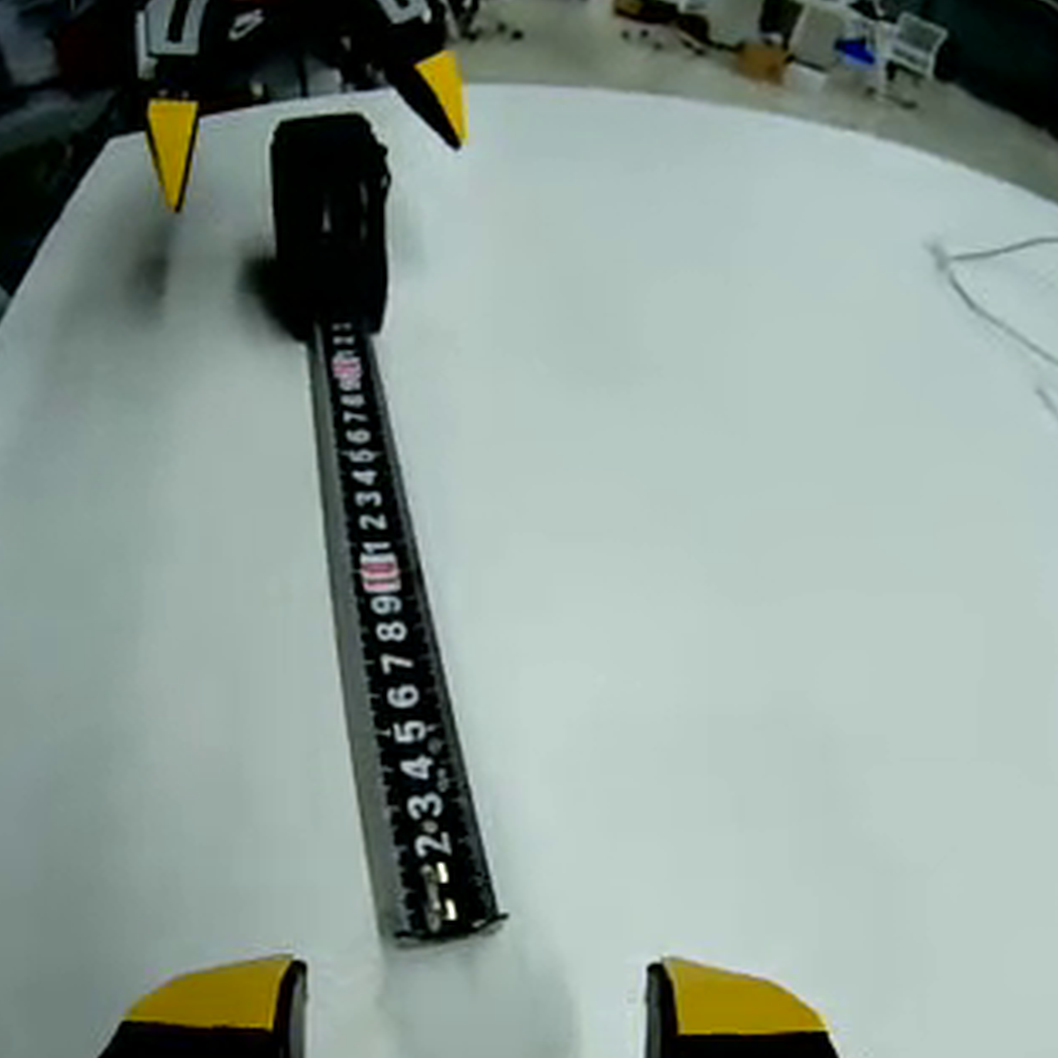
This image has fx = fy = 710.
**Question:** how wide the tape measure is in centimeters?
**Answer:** 2.5 centimeters

